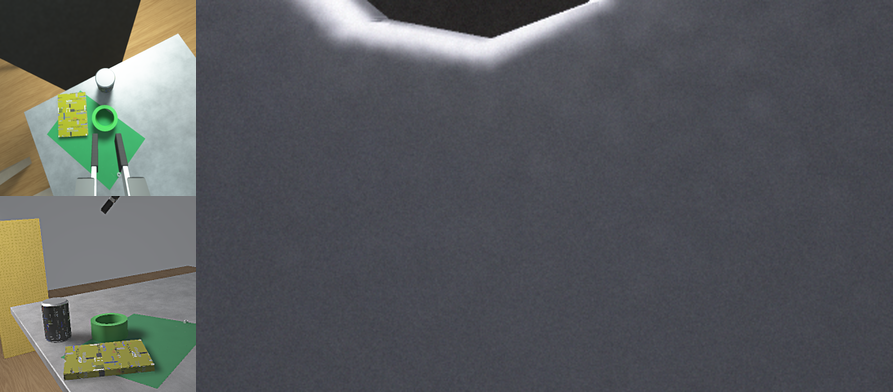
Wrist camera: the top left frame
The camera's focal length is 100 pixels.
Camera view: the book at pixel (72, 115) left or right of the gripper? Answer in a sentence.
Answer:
The book at pixel (72, 115) lies to the gripper's left.
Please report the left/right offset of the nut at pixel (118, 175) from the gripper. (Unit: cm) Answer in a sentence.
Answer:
The sideways correction needed to align the end effector with the nut at pixel (118, 175) is 7.6 cm right.
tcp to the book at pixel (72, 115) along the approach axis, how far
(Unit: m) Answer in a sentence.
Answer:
The forward distance from the fingertips along the gripper's pointing direction to the book at pixel (72, 115) is 0.252 m.
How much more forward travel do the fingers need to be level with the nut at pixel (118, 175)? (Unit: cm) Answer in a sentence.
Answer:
The nut at pixel (118, 175) lies ahead of the gripper tips, along the gripper axis, by 7.9 cm.
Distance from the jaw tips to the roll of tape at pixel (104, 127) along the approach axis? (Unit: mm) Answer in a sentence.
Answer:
Along where the gripper points, the separation between its tips and the roll of tape at pixel (104, 127) is 187 mm.
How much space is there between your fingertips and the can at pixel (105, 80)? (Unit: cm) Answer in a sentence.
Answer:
The can at pixel (105, 80) sits 26.4 cm from the gripper's fingertips.
